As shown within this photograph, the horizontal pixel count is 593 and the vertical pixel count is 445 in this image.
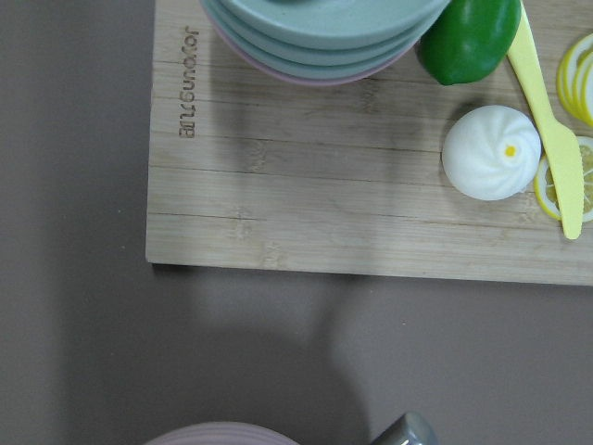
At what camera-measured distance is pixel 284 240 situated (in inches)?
11.40

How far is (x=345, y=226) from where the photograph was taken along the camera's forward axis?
291mm

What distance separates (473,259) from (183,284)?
20.4cm

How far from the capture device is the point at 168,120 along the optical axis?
0.28 metres

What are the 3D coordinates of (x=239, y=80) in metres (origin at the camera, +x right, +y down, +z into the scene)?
(-0.038, -0.092, 0.280)

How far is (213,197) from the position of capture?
11.23 inches

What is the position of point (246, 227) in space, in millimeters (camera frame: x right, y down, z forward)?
(-34, 4, 288)

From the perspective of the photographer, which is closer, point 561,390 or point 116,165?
point 116,165

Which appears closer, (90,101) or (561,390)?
(90,101)

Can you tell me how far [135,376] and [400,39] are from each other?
0.28 m

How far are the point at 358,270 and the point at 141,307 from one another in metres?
0.16

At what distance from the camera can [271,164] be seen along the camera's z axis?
28.5 centimetres

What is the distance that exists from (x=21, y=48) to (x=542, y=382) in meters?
0.44

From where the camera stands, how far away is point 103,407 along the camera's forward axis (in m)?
0.31

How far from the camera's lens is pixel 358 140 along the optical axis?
0.29m

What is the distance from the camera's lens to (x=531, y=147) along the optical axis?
0.26 meters

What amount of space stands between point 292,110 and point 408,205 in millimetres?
101

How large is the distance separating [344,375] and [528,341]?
14.0 centimetres

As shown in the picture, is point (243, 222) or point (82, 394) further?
point (82, 394)

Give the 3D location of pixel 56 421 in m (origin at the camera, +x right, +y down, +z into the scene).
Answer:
(-0.175, 0.145, 0.309)

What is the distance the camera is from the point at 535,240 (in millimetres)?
298
